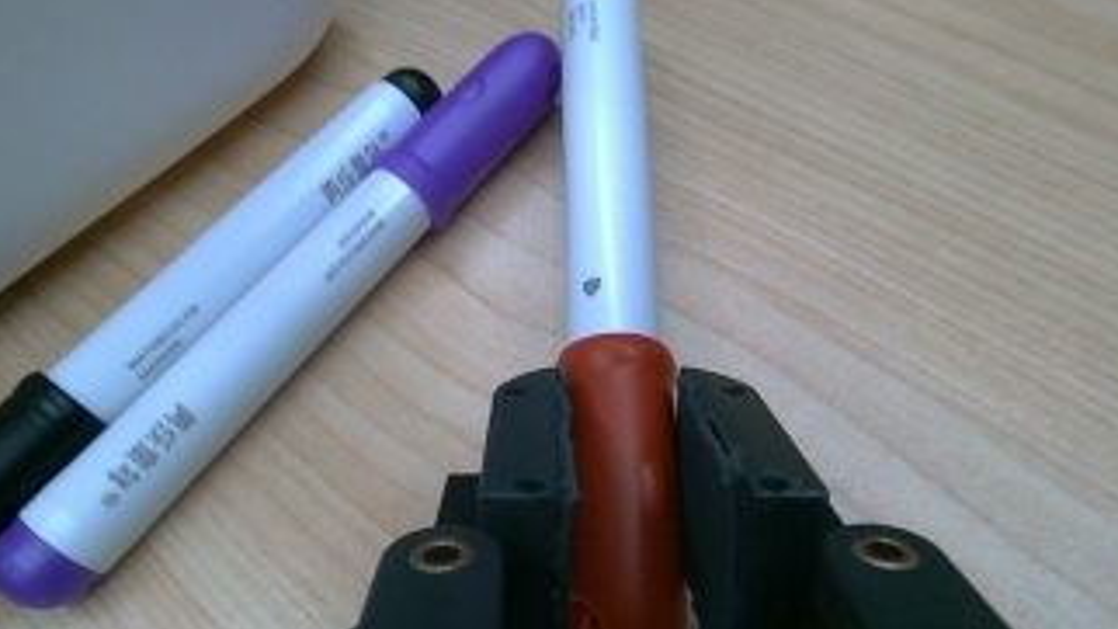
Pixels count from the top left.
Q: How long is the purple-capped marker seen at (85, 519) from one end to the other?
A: About 13.3 centimetres
